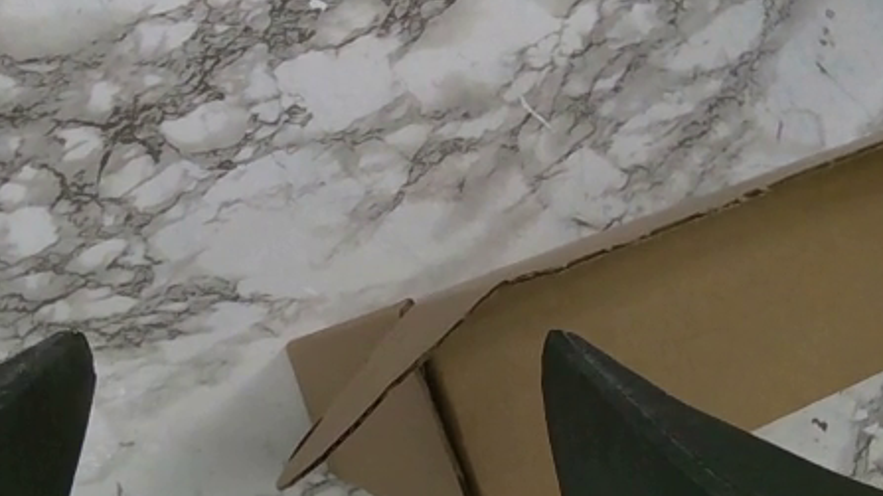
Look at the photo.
- Looking at the image, is the box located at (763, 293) situated on the gripper's left or right?
= right
- 100 mm forward along the gripper axis — would that still leave it short of the box?
= no
